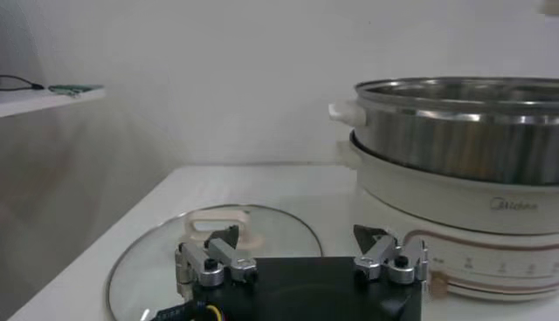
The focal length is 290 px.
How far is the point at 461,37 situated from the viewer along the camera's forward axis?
614 mm

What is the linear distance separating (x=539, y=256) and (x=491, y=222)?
61 millimetres

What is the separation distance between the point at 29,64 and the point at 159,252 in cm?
61.8

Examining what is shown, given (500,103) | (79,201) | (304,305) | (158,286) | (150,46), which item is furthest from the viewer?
(79,201)

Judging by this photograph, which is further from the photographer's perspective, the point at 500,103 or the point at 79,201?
the point at 79,201

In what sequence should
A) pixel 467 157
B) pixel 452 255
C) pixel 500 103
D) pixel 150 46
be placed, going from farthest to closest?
pixel 150 46 > pixel 452 255 > pixel 467 157 > pixel 500 103

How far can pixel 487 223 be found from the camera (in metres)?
0.282

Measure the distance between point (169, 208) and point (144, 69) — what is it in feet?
1.143

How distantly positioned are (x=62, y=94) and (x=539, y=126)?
0.640 metres

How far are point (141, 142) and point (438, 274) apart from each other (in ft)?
2.308

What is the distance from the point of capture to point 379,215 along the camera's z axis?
1.164ft

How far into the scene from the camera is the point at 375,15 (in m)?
0.608

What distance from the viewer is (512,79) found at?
447 mm

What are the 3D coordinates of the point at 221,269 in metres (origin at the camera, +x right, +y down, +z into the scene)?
(-0.032, 0.056, 0.156)

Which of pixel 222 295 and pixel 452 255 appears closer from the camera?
pixel 222 295

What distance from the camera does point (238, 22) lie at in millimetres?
627

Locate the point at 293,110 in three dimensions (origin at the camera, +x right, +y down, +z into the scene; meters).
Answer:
(0.034, -0.132, 0.692)

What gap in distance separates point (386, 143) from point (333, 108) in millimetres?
91

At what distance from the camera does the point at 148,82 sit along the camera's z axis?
68.3cm

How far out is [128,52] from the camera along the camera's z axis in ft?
2.168

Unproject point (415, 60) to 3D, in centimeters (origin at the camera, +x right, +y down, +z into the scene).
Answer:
(30.2, -23.3, 63.7)

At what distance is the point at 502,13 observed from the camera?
1.946 ft

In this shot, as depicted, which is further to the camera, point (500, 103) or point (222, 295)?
point (500, 103)
